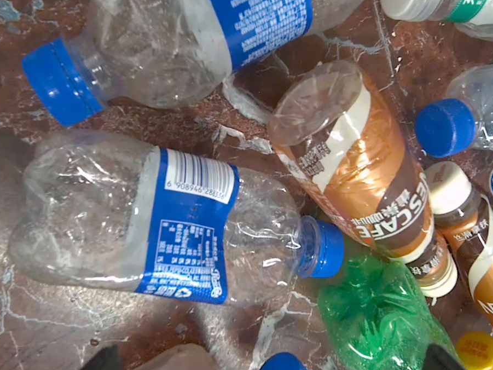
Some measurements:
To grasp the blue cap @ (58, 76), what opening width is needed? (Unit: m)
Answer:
0.020 metres
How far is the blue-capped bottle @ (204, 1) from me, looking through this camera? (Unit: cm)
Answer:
13.8 centimetres
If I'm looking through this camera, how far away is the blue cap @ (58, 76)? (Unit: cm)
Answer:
13.9 centimetres
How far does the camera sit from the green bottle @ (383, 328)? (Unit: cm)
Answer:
19.2 centimetres
